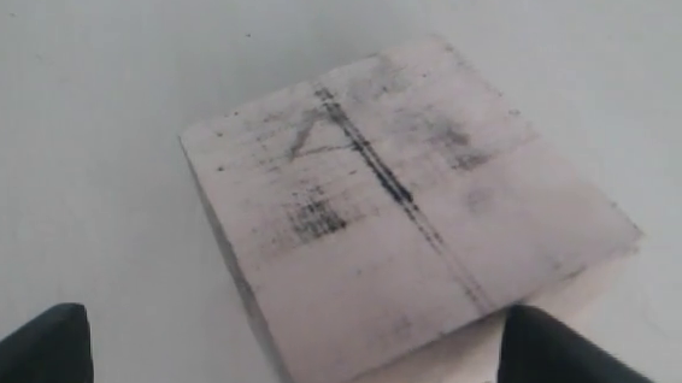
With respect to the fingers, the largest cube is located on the right.
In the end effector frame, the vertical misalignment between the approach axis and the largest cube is 2cm up.
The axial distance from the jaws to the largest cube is 1cm.
